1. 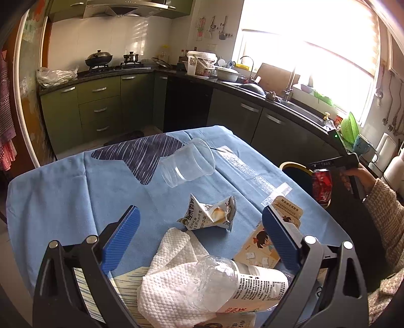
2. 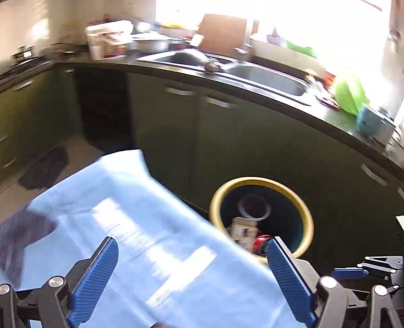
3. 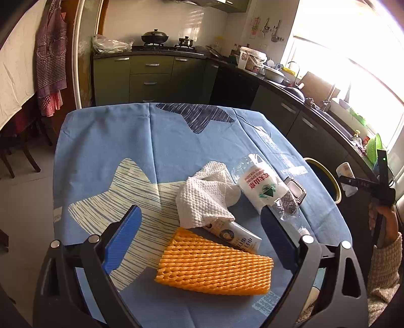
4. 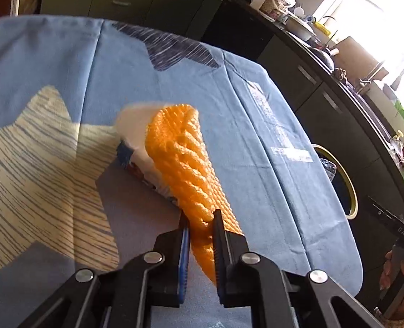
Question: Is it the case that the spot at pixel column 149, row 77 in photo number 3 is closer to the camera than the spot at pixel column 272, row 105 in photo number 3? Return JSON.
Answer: {"value": false}

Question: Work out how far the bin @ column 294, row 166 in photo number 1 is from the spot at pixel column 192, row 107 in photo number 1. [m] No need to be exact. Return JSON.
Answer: {"value_m": 0.97}

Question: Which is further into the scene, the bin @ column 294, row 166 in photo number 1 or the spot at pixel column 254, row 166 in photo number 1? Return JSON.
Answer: {"value": "bin @ column 294, row 166 in photo number 1"}

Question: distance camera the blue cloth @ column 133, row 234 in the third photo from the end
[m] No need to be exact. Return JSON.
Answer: {"value_m": 0.30}

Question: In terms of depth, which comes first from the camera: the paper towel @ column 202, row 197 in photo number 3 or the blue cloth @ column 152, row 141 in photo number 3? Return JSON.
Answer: {"value": "paper towel"}

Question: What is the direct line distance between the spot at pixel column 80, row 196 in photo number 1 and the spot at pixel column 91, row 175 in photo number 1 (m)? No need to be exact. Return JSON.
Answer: {"value_m": 0.05}

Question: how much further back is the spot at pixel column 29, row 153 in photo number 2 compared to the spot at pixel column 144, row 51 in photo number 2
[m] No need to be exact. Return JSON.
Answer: {"value_m": 0.20}

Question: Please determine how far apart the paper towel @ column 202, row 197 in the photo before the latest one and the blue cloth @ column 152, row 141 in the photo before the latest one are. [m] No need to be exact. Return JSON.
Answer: {"value_m": 0.18}

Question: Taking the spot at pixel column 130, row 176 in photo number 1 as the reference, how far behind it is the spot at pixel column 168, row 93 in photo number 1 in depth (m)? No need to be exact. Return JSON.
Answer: {"value_m": 1.12}

